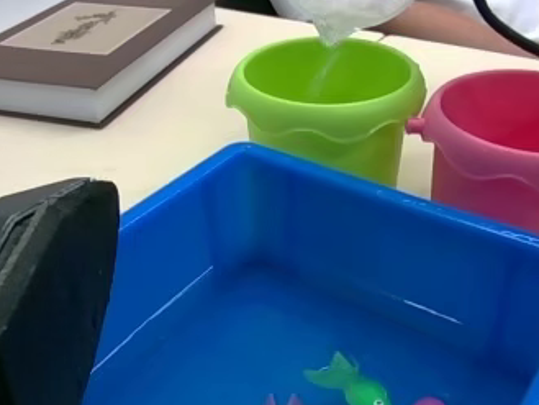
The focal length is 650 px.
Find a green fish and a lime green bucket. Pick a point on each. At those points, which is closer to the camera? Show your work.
Green fish: pixel (367, 399), depth ≈ 26.6 cm
Lime green bucket: pixel (335, 120), depth ≈ 32.7 cm
Compare the depths: 26.6 < 32.7
Closer: green fish
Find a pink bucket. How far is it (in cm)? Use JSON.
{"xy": [508, 130], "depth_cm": 38.1}
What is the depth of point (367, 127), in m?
0.332
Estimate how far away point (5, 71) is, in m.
0.549
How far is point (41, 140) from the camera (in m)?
0.526
